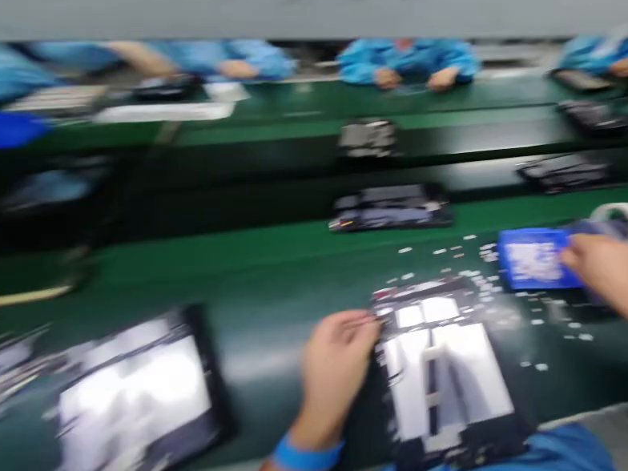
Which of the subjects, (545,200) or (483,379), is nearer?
(483,379)

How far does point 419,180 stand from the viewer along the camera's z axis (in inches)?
24.61

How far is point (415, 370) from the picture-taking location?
322 millimetres

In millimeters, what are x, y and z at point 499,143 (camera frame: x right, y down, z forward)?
(846, -616, 1007)

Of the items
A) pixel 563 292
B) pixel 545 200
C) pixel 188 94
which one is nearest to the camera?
pixel 563 292

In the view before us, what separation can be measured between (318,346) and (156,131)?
3.031ft

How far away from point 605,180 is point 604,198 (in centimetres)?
8.5

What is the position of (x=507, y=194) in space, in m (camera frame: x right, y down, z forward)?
(0.412, -0.127, 0.466)

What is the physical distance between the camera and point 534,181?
0.463 meters

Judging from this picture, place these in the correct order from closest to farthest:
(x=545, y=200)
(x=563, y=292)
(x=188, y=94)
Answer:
(x=563, y=292) → (x=545, y=200) → (x=188, y=94)

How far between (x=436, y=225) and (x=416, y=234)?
0.050 meters

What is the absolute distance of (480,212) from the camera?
46.1cm

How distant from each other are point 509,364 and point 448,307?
0.147 metres

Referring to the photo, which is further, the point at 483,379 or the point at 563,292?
the point at 563,292

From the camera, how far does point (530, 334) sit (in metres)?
0.311

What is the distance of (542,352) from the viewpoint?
0.965 feet

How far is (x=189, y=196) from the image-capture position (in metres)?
0.831

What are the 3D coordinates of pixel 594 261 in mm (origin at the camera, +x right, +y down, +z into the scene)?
(312, 45, 199)

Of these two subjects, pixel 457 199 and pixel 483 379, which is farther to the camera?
pixel 457 199

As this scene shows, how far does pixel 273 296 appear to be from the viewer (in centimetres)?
53.8

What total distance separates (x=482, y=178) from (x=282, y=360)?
62.9cm

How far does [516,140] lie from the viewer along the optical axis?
956 millimetres

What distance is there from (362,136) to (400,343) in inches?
26.50
